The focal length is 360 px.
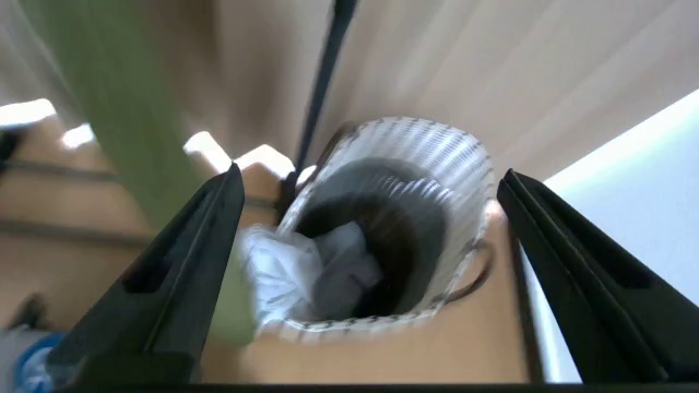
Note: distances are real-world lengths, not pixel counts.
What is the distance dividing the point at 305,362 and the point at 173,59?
759 mm

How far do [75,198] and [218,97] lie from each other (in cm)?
43.8

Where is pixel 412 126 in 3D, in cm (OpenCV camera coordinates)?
(13.5, -14.7, 75.2)

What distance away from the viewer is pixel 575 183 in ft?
3.082

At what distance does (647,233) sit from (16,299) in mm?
1391

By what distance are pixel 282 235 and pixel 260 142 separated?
0.580m

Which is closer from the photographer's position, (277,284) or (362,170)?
(277,284)

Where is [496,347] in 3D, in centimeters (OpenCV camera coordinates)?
(42.4, 43.7, 101.5)

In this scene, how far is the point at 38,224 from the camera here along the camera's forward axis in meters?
0.829

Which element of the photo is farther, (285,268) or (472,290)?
(472,290)

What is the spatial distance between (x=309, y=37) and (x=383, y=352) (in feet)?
2.549

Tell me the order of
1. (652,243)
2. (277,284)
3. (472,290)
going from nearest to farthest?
1. (277,284)
2. (652,243)
3. (472,290)

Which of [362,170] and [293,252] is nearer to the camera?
[293,252]

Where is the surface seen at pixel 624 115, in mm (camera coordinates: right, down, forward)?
(614, -179, 786)

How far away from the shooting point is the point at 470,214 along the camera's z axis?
2.397ft

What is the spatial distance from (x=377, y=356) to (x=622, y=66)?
33.12 inches

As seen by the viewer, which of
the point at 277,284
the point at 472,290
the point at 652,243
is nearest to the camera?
the point at 277,284

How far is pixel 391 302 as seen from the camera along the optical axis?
88.3 centimetres

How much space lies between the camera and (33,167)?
2.852 ft

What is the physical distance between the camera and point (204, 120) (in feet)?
3.070

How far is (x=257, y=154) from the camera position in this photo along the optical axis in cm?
103.7

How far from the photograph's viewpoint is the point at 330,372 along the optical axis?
879 millimetres

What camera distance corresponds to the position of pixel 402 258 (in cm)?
94.7
